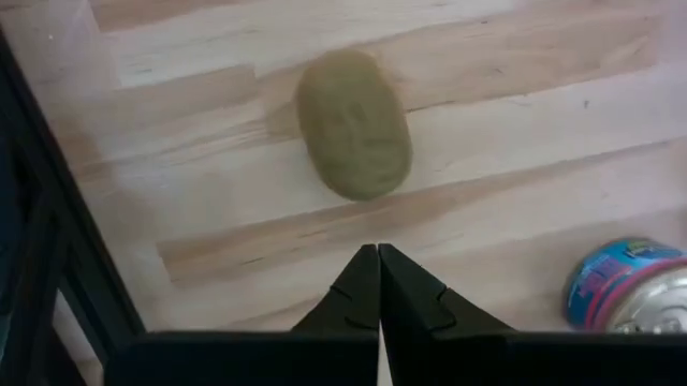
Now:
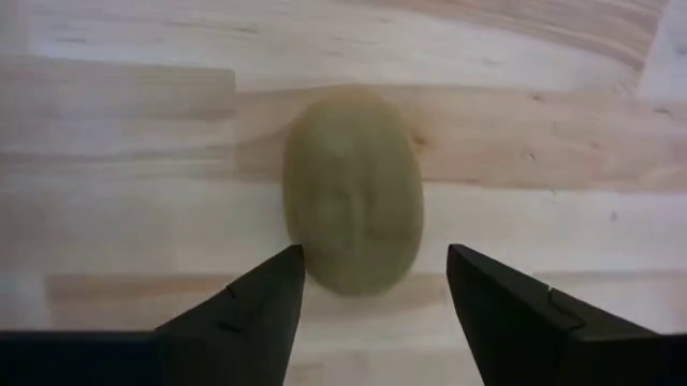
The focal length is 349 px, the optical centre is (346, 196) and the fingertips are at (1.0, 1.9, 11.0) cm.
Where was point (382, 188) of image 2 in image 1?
[368, 109]
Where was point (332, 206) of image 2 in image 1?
[335, 130]
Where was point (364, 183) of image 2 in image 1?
[354, 109]
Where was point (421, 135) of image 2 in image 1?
[398, 76]
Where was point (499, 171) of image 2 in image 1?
[471, 88]
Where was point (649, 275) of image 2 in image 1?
[642, 150]
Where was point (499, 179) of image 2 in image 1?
[473, 95]
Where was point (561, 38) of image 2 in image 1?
out of view
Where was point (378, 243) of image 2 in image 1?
[376, 149]
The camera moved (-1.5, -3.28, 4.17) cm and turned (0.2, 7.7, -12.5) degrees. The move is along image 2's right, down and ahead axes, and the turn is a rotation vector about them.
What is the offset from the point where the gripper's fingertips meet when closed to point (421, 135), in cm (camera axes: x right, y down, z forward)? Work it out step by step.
Same point in image 1: (398, 76)
Lens distortion: small
Corrected for the turn = (398, 76) rotated by (-0.2, -7.7, 12.5) degrees = (375, 88)
Parallax in y = 88 - 135 = -47 px
Pixels from centre = 88 - 196 = -108 px
Depth = (focal length × move down - pixels from centre × move ahead) / parallax = (349 × (-3.28) - (-108) × 4.17) / (-47) = (-1144.72 - (-450.36)) / (-47) = -694.36 / (-47) = 14.8 cm
Right of the camera = (x - centre x) × depth / focal length = (421 - 346) × 14.8 / 349 = 3.2 cm
Down from the camera = (y - centre y) × depth / focal length = (135 - 196) × 14.8 / 349 = -2.6 cm
From the fingertips = (right, down, depth) - fingertips = (3.2, -2.6, 14.8) - (1.0, 1.9, 11.0) = (2.2, -4.5, 3.8) cm
Between the fingers? no
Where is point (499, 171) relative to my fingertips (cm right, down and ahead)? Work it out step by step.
Same point in image 1: (471, 88)
Lens distortion: small
Corrected for the turn = (471, 88) rotated by (-0.2, -7.7, 12.5) degrees = (440, 117)
Parallax in x = 440 - 499 = -59 px
Pixels from centre = 440 - 346 = 94 px
Depth = (focal length × move right - pixels from centre × move ahead) / parallax = (349 × (-1.5) - 94 × 4.17) / (-59) = (-523.5 - 391.98) / (-59) = -915.48 / (-59) = 15.5 cm
Right of the camera = (x - centre x) × depth / focal length = (499 - 346) × 15.5 / 349 = 6.8 cm
Down from the camera = (y - centre y) × depth / focal length = (171 - 196) × 15.5 / 349 = -1.1 cm
From the fingertips = (right, down, depth) - fingertips = (6.8, -1.1, 15.5) - (1.0, 1.9, 11.0) = (5.8, -3.0, 4.5) cm
Between the fingers? no
